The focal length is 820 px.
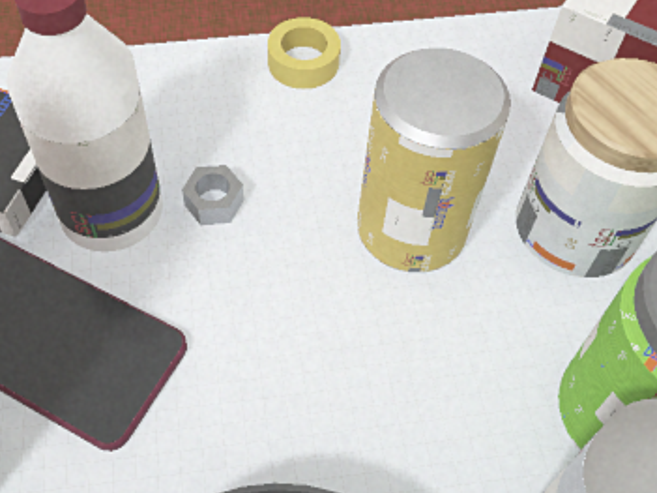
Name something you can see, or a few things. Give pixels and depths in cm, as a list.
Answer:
- jar (611, 165): 40.9 cm
- nut (210, 182): 50.4 cm
- phone (45, 338): 44.3 cm

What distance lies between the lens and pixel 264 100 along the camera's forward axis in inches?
21.78

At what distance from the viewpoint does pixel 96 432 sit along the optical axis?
0.42 m

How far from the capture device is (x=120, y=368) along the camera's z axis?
0.44 m

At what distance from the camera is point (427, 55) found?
41.2 cm

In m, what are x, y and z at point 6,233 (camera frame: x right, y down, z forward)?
(-0.194, -0.008, 0.484)

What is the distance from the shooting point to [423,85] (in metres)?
0.40

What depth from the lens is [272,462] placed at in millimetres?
422

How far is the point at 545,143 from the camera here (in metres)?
0.45

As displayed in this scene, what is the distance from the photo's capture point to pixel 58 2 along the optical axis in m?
0.35
